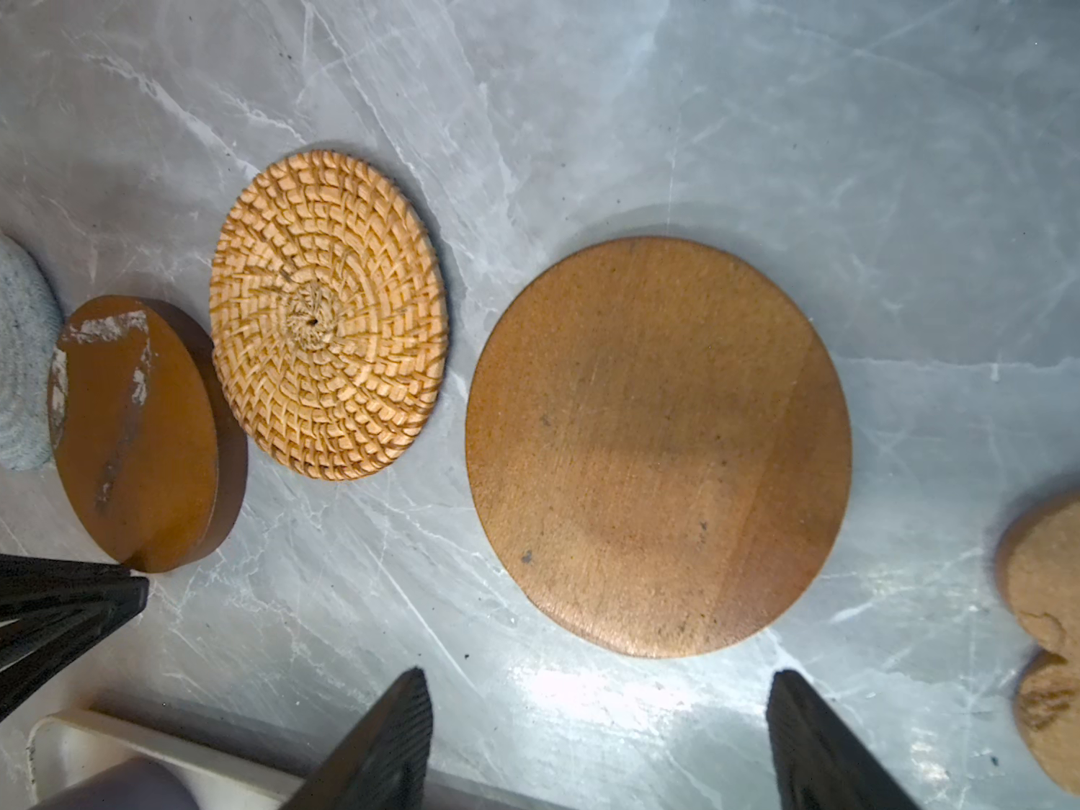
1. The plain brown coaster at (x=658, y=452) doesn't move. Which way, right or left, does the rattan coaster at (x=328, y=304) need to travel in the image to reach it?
Right.
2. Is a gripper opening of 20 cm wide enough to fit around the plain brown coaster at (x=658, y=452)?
Yes.
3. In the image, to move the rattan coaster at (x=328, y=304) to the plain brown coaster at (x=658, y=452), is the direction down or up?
Down.
